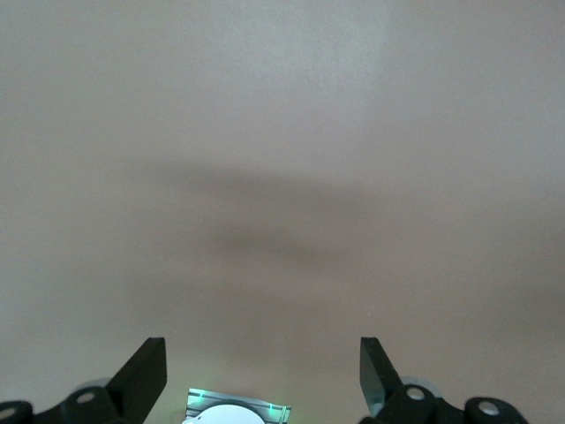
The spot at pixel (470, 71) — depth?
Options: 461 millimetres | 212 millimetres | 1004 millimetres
461 millimetres
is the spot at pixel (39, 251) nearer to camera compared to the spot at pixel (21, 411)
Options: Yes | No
No
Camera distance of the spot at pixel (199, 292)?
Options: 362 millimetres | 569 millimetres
569 millimetres
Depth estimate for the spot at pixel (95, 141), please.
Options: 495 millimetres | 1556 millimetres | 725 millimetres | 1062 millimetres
495 millimetres
